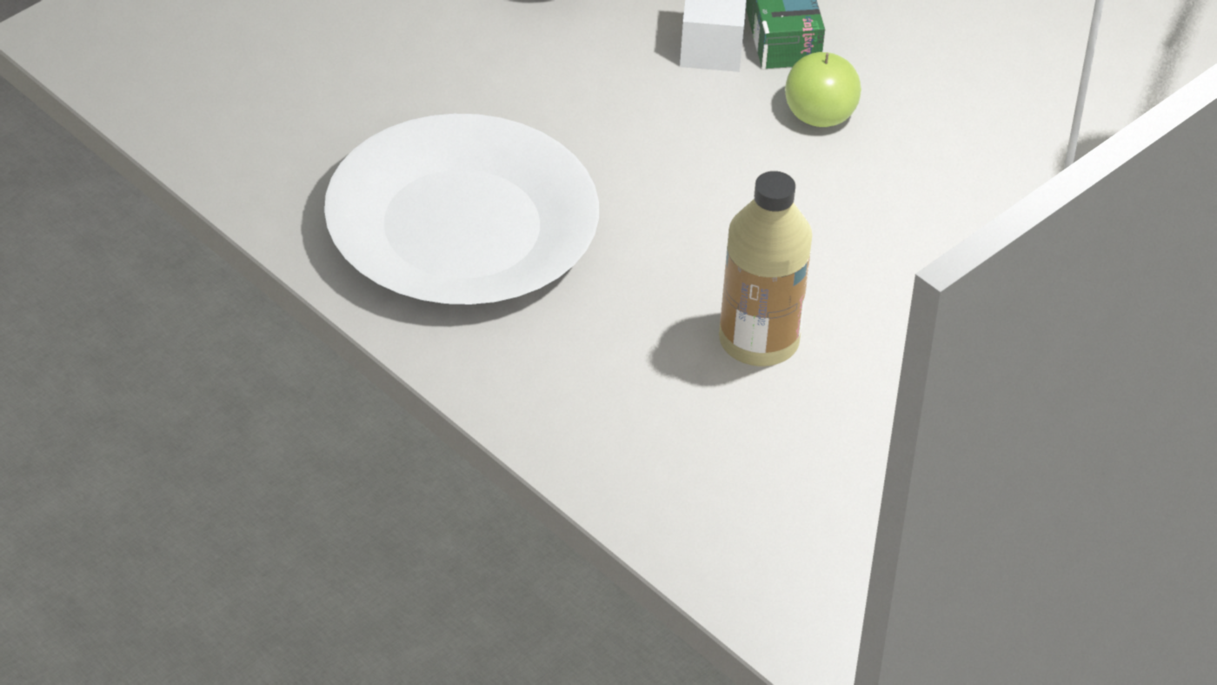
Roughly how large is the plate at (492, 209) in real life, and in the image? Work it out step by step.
True size ≈ 21.4 cm
Endpoints: (324, 209), (598, 209)
Size in pixels = 598 - 324 = 274 px
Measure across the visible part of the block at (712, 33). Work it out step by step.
True size ≈ 5.0 cm
Endpoints: (682, 31), (743, 36)
Size in pixels = √((743 - 682)² + (36 - 31)²) = 61 px
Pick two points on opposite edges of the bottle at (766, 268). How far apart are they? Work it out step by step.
True size ≈ 6.2 cm
Endpoints: (725, 264), (808, 272)
Size in pixels = √((808 - 725)² + (272 - 264)²) = 83 px
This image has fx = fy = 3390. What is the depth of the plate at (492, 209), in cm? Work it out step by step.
Depth = focal length · true size / size in pixels = 3390 · 21.4 / 274 = 264.8 cm
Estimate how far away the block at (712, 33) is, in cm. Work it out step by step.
Depth = focal length · true size / size in pixels = 3390 · 5.0 / 61 = 277.9 cm
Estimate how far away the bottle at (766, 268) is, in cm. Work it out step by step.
Depth = focal length · true size / size in pixels = 3390 · 6.2 / 83 = 253.2 cm
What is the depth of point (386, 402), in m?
3.710
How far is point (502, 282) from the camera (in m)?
2.619
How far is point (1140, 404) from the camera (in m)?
2.300
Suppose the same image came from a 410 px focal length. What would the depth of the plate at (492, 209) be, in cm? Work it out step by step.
Depth = focal length · true size / size in pixels = 410 · 21.4 / 274 = 32.0 cm
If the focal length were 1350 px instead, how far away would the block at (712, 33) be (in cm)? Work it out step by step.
Depth = focal length · true size / size in pixels = 1350 · 5.0 / 61 = 110.7 cm
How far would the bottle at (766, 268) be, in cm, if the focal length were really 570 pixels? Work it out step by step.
Depth = focal length · true size / size in pixels = 570 · 6.2 / 83 = 42.6 cm
